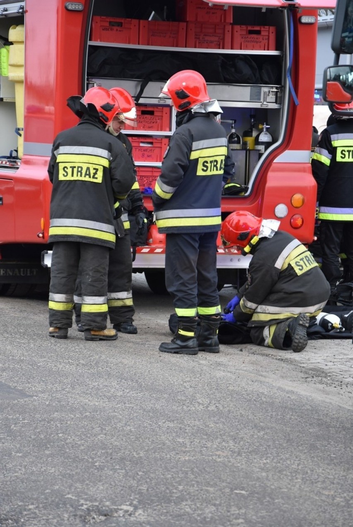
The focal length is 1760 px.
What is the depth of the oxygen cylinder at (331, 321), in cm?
1373.4
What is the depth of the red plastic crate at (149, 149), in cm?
1626.6
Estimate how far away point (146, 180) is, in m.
16.328
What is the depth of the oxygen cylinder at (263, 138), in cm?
1675.0
